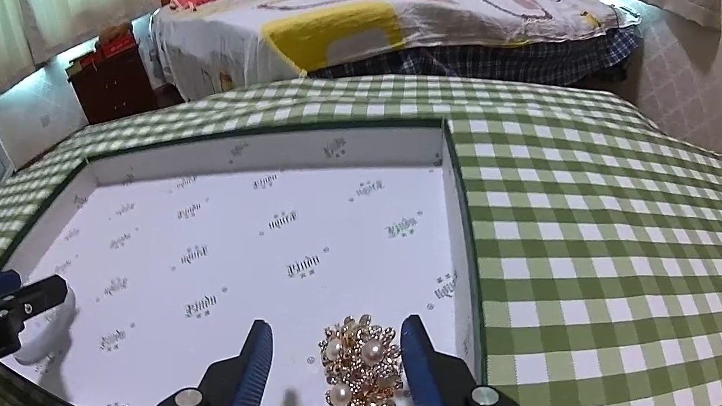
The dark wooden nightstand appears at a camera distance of one hundred sixty-seven centimetres.
